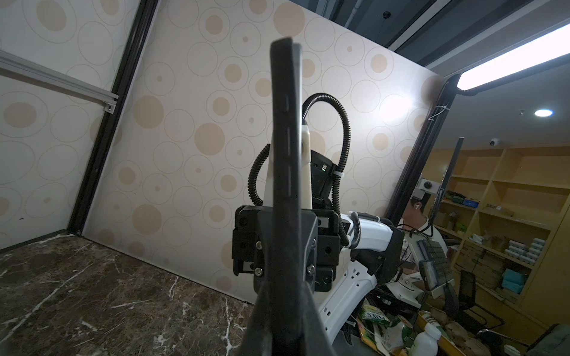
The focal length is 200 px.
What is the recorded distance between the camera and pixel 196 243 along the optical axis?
0.727 metres

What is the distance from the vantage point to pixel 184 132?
27.46 inches

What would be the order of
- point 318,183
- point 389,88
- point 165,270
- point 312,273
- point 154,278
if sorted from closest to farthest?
point 312,273 < point 318,183 < point 154,278 < point 165,270 < point 389,88

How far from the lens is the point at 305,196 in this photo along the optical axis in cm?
20.1

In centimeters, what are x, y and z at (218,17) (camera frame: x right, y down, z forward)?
(-22.6, -51.0, 68.2)

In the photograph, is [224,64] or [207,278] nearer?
[224,64]

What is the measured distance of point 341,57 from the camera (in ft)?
2.287

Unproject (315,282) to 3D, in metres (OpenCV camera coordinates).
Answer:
(0.028, 0.090, 0.185)

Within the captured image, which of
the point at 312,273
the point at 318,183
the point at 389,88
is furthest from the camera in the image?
the point at 389,88

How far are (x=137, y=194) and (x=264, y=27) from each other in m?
0.699

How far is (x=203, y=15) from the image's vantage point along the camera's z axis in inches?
26.79

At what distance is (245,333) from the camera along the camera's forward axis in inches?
2.55

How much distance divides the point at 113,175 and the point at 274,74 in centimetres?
86.8

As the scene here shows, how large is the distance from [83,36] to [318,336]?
2.663ft

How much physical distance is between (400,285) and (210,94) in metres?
1.402

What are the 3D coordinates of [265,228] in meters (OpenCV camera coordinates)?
(-0.015, 0.036, 0.155)

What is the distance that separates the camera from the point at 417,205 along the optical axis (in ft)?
2.366

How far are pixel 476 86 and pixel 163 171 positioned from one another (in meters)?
1.013

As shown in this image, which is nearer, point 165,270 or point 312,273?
point 312,273

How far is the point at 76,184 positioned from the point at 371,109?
1.021 m

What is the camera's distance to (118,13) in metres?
0.590

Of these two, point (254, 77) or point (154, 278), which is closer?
point (154, 278)

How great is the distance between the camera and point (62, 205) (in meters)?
0.629
